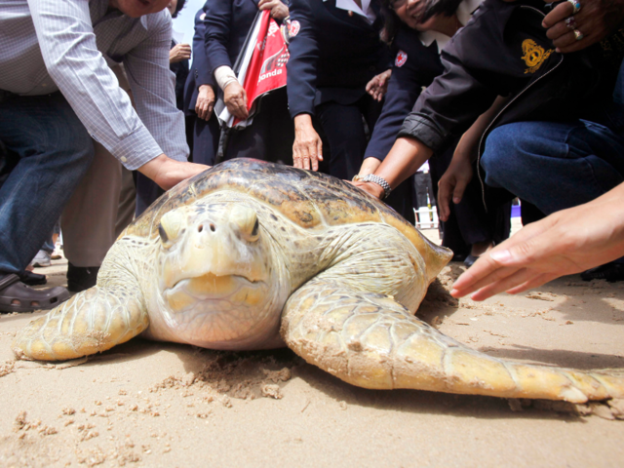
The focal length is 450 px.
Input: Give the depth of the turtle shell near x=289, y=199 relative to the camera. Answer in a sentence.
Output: It's about 33.9 inches away.
